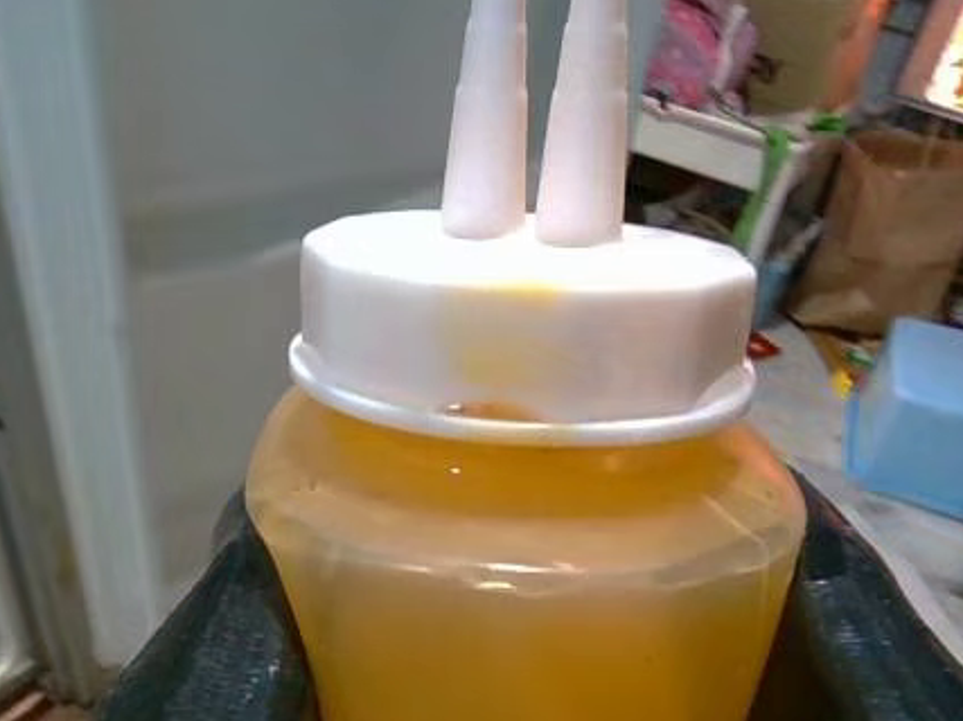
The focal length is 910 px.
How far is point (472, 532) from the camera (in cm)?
6.0
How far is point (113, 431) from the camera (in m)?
0.511
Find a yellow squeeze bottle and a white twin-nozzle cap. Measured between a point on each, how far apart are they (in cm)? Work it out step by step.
Yellow squeeze bottle: pixel (522, 512), depth ~ 6.1 cm
White twin-nozzle cap: pixel (476, 318), depth ~ 5.8 cm
Difference in the image plane ~ 1.3 cm
Depth difference = 6.1 - 5.8 = 0.3 cm
Straight-line distance = sqrt(difference in the image plane**2 + depth difference**2) = sqrt(1.3**2 + 0.3**2) = 1.3 cm
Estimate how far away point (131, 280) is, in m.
0.476
